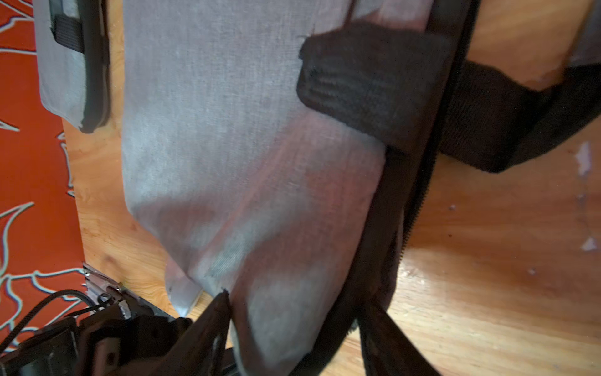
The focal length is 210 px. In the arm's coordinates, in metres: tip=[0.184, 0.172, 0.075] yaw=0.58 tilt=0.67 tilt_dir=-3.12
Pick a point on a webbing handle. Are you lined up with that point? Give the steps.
Webbing handle: at (373, 74)
Where the gripper would land if lowered straight down: (348, 254)
Error right in the image: about 0.026 m
Error up in the image: about 0.091 m
Image right, in the arm's axes = (cos(yaw), sin(yaw)) = (cos(0.58), sin(0.58)) = (0.836, 0.548)
Image up, in the arm's axes = (-sin(yaw), cos(yaw)) = (-0.548, 0.836)
Move = error right * image right + error up * image up = 0.026 * (0.836, 0.548) + 0.091 * (-0.548, 0.836) = (-0.028, 0.090) m
Goal = tip + move = (0.184, 0.172) + (-0.028, 0.090) = (0.156, 0.262) m
Length of the move = sqrt((-0.028)^2 + 0.090^2) = 0.094 m
Lined up (within 0.02 m)? 0.094 >= 0.02, so no
